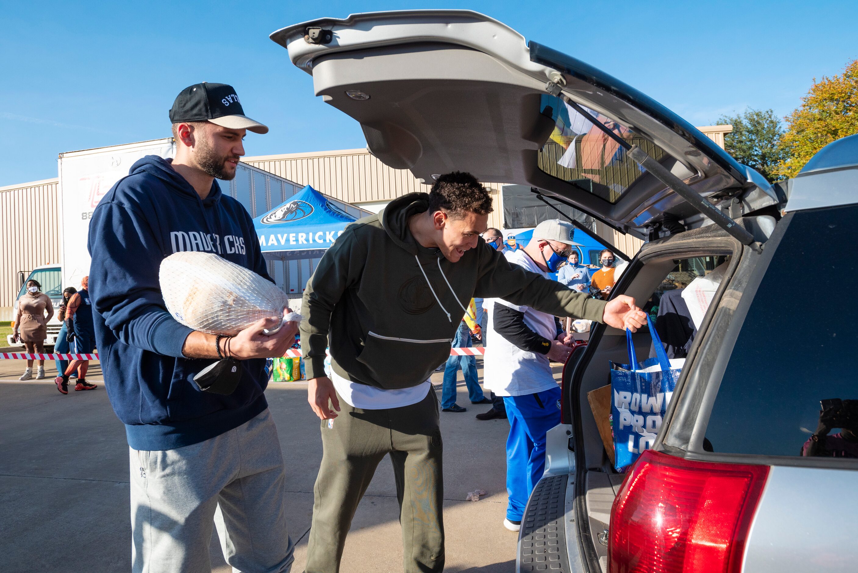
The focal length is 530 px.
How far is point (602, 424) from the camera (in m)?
2.287
